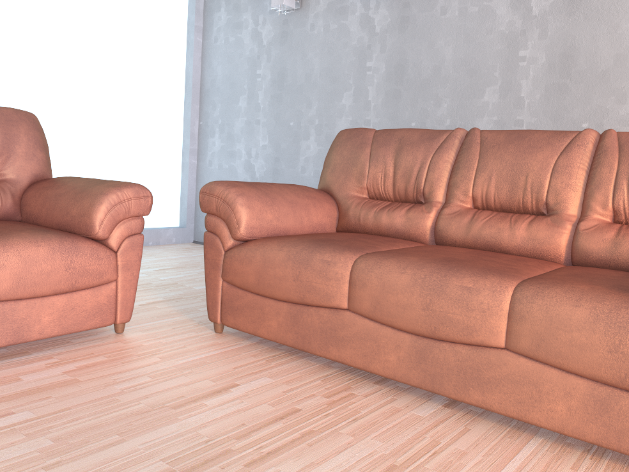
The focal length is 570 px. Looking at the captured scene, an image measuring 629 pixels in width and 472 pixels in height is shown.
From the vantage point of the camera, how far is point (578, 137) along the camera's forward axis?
2.24 meters

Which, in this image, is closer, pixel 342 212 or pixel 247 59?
pixel 342 212

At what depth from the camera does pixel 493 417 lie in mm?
1763

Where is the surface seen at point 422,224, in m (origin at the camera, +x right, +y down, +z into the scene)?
(0.47, -0.05, 2.44)

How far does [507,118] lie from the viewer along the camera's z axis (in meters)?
3.34

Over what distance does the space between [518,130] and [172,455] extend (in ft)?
6.17

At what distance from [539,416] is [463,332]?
306 mm

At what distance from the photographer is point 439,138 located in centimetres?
261

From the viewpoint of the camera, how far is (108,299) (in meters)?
2.26

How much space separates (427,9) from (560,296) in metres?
2.62

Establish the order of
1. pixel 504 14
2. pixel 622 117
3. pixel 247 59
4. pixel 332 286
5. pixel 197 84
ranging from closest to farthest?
pixel 332 286
pixel 622 117
pixel 504 14
pixel 247 59
pixel 197 84

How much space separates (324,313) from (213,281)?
587mm

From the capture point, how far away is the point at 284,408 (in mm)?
1730

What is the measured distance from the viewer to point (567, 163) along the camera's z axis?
2.20 metres

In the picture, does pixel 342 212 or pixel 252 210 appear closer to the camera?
pixel 252 210

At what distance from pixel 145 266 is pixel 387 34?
2263 mm

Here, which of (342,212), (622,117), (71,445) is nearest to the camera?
(71,445)

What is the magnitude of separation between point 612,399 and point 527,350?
9.3 inches

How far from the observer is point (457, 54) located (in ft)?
11.5

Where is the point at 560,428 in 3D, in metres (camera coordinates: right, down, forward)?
(0.68, 0.53, 1.56)

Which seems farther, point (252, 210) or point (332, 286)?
point (252, 210)

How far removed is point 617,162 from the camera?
2108mm

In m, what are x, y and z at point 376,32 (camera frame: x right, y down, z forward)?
(0.42, -1.39, 3.86)
